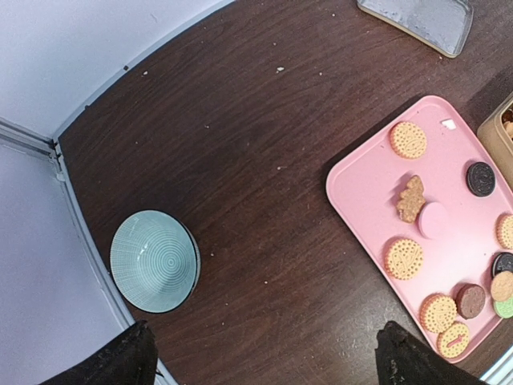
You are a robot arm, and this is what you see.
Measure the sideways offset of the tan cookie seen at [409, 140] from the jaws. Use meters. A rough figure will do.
0.17 right
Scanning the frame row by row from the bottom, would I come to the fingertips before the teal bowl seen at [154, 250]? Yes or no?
yes
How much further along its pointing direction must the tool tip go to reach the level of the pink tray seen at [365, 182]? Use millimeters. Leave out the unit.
220
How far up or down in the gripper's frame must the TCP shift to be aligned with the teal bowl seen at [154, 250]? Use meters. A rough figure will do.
0.09 down
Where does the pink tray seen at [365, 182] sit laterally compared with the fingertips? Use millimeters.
116 right
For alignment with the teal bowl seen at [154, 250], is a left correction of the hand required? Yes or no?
yes
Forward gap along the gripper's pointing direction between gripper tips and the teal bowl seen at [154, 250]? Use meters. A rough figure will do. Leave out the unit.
0.18
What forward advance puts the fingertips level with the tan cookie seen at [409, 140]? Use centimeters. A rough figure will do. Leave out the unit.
23
